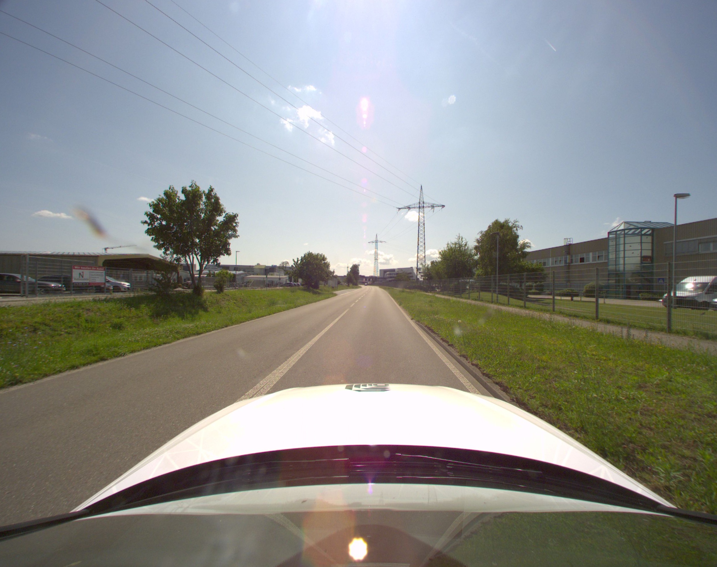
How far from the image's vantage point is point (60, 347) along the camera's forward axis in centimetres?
617

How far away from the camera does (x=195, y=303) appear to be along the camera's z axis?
44.8ft

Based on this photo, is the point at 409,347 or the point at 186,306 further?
the point at 186,306

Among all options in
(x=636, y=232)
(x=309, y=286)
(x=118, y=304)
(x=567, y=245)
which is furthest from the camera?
(x=567, y=245)

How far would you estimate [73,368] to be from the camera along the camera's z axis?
4954 millimetres

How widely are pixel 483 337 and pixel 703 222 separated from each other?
160 feet

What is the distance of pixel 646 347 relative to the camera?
5.41 m

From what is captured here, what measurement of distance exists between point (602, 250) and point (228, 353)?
2419 inches

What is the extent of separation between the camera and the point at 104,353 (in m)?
5.69

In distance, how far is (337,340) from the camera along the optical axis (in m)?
7.32

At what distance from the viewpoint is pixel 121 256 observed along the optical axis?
3392 cm

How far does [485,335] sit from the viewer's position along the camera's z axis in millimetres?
6772

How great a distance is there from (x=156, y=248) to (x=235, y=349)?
12102 mm

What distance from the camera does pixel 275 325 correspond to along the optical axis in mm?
10223

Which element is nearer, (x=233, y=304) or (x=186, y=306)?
(x=186, y=306)

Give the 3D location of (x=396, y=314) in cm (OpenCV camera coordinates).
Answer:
(167, 160, 1346)

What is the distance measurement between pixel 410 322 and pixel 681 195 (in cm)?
2271

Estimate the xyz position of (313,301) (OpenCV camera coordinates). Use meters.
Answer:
(-4.23, 1.62, 22.76)

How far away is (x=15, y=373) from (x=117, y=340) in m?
1.97

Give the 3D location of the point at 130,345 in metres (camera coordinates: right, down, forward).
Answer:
(-5.50, 1.49, 6.34)

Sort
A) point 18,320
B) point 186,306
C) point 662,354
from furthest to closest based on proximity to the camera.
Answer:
point 186,306, point 18,320, point 662,354

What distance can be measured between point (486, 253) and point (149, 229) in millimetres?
29730
